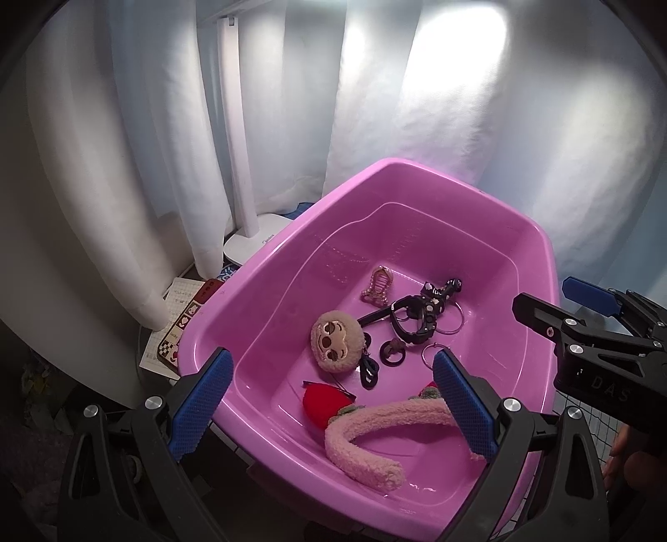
Need depth of point column 354, row 359 from the camera. Report lengths in cm. Format: JSON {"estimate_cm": 29.6}
the depth at point column 190, row 357? Report lengths in cm. Format: JSON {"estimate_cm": 13.5}
Any idea how far point column 410, row 181 is from point column 393, row 112? Report lengths in cm. Format: JSON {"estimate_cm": 12.7}
How much distance separates the camera from point column 257, row 370? Report lengths in cm. Format: JSON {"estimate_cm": 23.4}
Is point column 393, row 112 or point column 292, row 162 the nearer one? Format: JSON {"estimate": "point column 393, row 112"}
How far is point column 292, row 162 located from point column 257, row 370? Report lengths in cm. Format: JSON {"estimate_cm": 35.6}
between point column 410, row 181 and point column 248, row 375 which is further from camera
Format: JSON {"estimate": "point column 410, row 181"}
